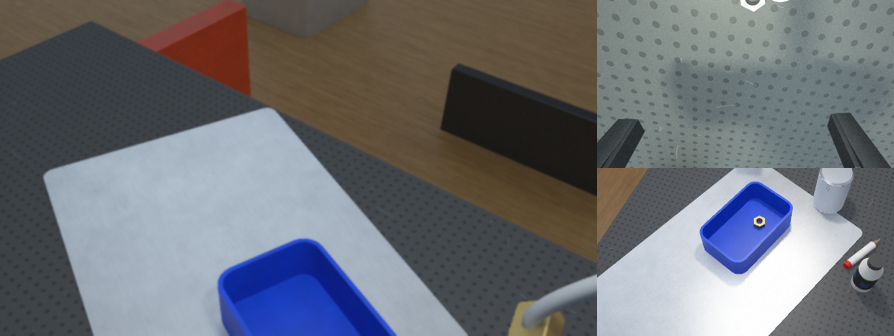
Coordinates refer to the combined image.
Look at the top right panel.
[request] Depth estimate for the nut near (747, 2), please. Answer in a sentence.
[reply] It's 132 mm away.
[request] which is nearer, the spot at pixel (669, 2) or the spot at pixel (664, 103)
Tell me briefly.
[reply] Going with the spot at pixel (669, 2).
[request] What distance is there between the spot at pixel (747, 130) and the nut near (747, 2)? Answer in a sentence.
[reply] That's roughly 143 mm.
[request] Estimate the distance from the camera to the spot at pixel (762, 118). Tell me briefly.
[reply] Maybe 212 mm.
